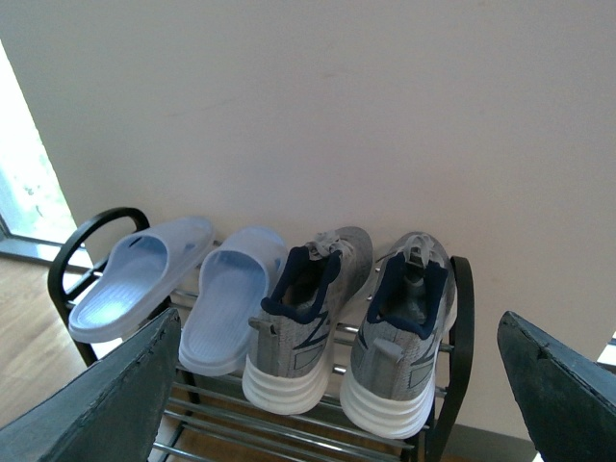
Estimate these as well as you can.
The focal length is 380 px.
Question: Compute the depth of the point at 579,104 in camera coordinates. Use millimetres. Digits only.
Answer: 431

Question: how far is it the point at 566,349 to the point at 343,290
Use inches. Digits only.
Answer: 12.5

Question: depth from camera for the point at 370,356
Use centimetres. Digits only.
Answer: 32.2

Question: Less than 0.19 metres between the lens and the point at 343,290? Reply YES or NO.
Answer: NO

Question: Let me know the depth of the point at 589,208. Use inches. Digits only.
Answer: 18.9

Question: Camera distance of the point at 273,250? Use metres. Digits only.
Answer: 0.513

